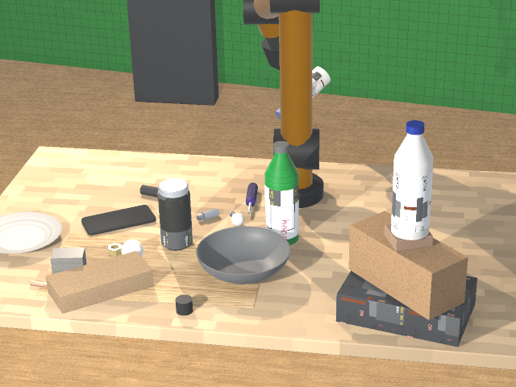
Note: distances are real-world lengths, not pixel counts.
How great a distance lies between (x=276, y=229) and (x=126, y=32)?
10.634 ft

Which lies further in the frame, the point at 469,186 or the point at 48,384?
the point at 48,384

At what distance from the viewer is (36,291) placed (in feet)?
6.72

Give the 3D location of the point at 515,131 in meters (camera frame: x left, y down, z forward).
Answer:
(-1.098, -0.266, 4.629)

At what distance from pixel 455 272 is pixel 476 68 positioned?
3.05 meters

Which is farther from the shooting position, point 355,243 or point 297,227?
point 297,227

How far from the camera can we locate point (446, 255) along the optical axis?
1.84 metres

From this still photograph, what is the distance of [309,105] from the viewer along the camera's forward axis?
2222 mm

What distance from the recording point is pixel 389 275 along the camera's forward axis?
1.89 m

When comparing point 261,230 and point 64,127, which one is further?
point 64,127

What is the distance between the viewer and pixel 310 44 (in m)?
2.15

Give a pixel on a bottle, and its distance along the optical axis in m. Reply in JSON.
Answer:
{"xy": [412, 185], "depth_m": 1.796}

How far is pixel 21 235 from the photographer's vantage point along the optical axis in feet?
7.30

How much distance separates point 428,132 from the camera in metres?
4.63

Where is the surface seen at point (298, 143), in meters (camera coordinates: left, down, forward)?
(-0.085, -0.105, 2.258)

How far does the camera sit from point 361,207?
7.569 ft

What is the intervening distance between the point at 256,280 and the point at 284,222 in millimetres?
181

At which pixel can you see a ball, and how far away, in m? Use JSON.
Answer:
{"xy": [132, 247], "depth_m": 2.108}

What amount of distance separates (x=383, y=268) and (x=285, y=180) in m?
0.31
